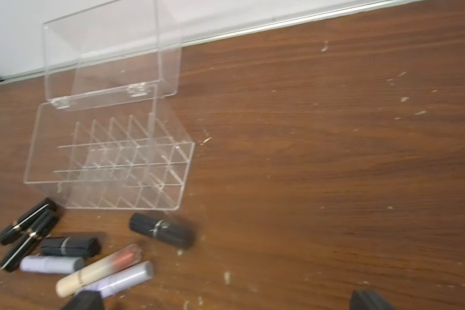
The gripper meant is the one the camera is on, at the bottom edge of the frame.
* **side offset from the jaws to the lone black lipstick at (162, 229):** 5.5 centimetres to the left
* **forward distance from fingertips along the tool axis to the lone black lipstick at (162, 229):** 17.5 centimetres
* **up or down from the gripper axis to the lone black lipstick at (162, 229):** down
